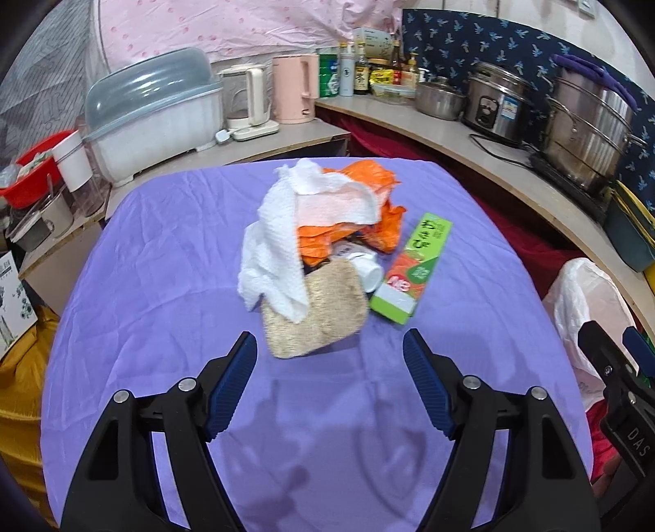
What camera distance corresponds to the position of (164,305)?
22.8 cm

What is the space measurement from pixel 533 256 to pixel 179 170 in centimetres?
87.0

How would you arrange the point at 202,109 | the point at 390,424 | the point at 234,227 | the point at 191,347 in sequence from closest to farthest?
1. the point at 390,424
2. the point at 191,347
3. the point at 234,227
4. the point at 202,109

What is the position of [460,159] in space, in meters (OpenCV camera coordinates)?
(0.297, -0.240, 0.478)

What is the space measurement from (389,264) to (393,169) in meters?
0.256

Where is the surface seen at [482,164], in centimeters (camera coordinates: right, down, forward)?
(34.1, -22.5, 45.3)

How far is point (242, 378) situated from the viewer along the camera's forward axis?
8.9 centimetres

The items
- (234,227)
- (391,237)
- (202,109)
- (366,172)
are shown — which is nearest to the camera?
(366,172)

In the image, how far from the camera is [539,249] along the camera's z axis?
42.9 cm

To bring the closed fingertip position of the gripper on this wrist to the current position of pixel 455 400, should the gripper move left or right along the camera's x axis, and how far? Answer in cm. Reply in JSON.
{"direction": "right", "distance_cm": 4.1}

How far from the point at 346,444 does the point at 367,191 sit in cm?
20.7

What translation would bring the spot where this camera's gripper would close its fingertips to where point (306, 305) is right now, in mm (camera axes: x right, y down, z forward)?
(-19, -2, 79)

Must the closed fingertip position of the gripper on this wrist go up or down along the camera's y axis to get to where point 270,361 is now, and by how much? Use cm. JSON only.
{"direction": "down", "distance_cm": 4.8}

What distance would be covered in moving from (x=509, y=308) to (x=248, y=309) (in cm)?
30.0

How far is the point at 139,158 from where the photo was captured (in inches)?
18.25

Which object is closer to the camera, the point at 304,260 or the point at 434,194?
the point at 304,260

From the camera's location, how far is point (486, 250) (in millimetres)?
316

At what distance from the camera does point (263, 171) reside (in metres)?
0.421

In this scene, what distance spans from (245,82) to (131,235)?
0.520 metres

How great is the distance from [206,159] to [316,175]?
0.459 m

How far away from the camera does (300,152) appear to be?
2.075ft

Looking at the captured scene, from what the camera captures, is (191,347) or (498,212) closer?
(191,347)

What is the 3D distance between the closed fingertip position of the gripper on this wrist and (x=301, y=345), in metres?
0.084

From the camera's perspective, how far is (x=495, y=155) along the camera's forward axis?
0.504 metres

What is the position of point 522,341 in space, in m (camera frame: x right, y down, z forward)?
(0.224, 0.087, 0.219)

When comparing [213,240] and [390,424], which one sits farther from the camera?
[213,240]

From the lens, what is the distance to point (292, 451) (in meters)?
0.152
